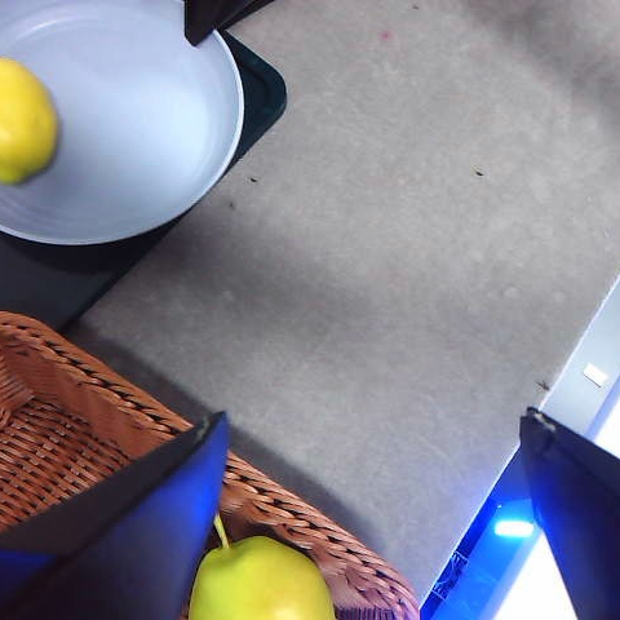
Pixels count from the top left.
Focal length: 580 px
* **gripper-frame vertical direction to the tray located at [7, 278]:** down
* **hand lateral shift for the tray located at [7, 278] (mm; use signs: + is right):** -237
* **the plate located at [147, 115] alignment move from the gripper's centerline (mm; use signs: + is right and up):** (-163, 55)
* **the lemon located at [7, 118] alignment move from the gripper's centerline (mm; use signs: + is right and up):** (-220, 57)
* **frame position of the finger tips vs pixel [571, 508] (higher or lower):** higher
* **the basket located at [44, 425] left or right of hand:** left
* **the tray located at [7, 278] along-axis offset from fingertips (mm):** 247
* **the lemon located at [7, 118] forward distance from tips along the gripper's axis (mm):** 254
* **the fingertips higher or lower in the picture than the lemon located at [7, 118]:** lower
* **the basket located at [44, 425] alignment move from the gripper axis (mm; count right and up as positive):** (-202, -119)
